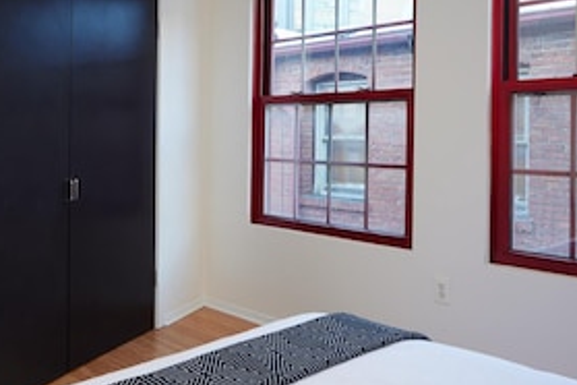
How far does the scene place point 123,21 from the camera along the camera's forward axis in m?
2.93

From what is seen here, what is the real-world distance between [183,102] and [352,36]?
1.16 metres

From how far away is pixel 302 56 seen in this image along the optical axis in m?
3.41

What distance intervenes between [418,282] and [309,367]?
150 centimetres

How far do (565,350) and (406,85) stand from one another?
142cm

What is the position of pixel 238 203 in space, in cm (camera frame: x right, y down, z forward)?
(-35, 6, 365)

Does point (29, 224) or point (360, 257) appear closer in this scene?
point (29, 224)

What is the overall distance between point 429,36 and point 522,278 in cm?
122

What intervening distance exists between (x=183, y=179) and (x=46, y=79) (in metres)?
1.31

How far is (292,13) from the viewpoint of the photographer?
3.42m

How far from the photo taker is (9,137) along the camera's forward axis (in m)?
2.28

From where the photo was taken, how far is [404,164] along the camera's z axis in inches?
120

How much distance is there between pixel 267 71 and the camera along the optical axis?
140 inches

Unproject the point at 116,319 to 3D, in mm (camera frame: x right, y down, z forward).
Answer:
(-985, 707, 3110)

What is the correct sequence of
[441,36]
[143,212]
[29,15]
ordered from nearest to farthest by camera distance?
[29,15], [441,36], [143,212]

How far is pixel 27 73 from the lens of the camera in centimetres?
232

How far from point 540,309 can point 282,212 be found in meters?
1.56

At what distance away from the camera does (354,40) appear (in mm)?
3203

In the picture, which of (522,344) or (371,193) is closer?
(522,344)

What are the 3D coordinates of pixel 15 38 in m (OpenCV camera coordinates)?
(-1.20, -0.68, 2.25)

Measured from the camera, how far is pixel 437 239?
9.42 ft

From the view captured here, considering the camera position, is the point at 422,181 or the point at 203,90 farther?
the point at 203,90

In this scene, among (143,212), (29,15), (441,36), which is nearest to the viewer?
(29,15)
